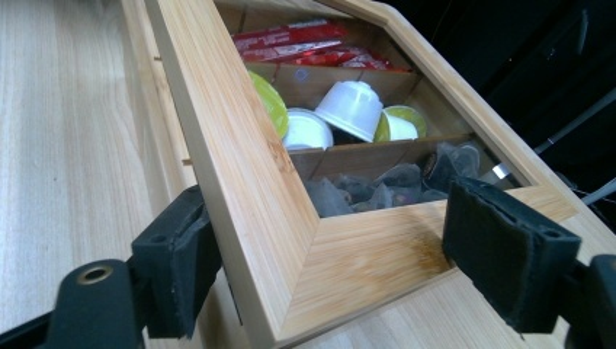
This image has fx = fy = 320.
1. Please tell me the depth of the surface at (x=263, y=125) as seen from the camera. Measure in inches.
3.9in
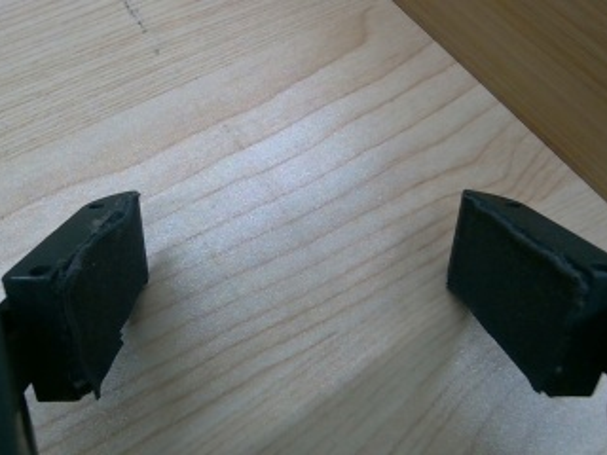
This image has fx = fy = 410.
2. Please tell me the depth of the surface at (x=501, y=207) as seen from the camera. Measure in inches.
3.3in
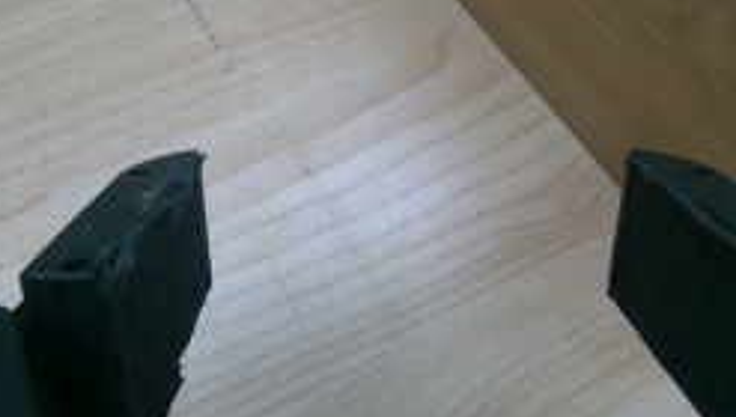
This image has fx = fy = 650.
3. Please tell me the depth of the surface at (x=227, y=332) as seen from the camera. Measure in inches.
6.4in
